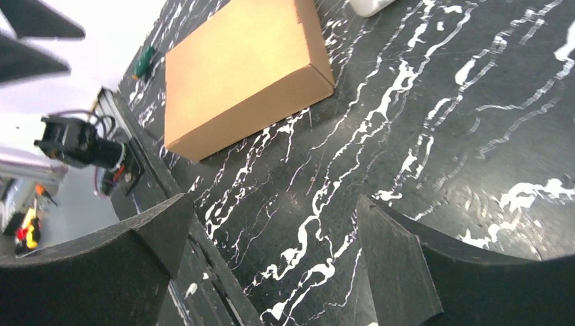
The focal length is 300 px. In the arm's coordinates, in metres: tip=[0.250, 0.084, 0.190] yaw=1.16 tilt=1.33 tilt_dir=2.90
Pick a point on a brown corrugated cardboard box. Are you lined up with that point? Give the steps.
Brown corrugated cardboard box: at (248, 70)
Where the gripper would land if lowered straight down: (382, 241)
Error right in the image ≈ -0.118 m
Error up in the image ≈ 0.216 m
Image right, in the arm's axes = (cos(yaw), sin(yaw)) = (cos(1.16), sin(1.16)) = (0.399, 0.917)
Image up, in the arm's axes = (-sin(yaw), cos(yaw)) = (-0.917, 0.399)
Move = error right × image right + error up × image up = -0.118 × (0.399, 0.917) + 0.216 × (-0.917, 0.399) = (-0.245, -0.022) m
Target = tip + move = (0.250, 0.084) + (-0.245, -0.022) = (0.005, 0.062) m
Length of the move = √((-0.245)² + (-0.022)²) = 0.246 m
Lined up (within 0.02 m)? 0.246 ≥ 0.02, so no
